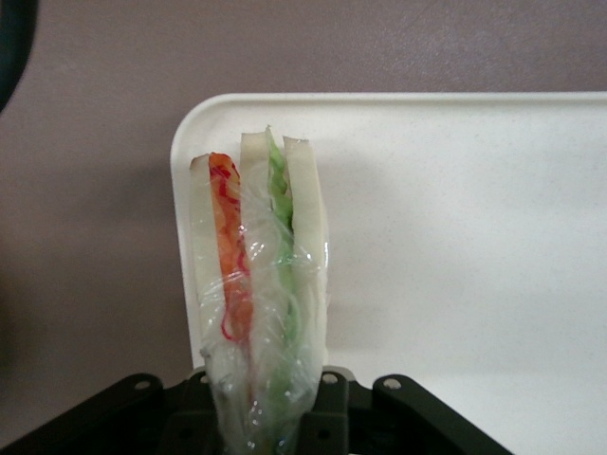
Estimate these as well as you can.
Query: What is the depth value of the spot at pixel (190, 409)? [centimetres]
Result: Approximately 10.2 cm.
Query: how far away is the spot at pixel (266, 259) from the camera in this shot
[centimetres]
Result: Approximately 11.4 cm.
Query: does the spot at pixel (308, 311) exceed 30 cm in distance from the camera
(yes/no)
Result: No.
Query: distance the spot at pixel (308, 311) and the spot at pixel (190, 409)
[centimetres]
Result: Approximately 4.3 cm.
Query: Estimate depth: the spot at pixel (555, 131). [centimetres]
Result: Approximately 17.4 cm.
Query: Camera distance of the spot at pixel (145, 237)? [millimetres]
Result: Approximately 210 mm.
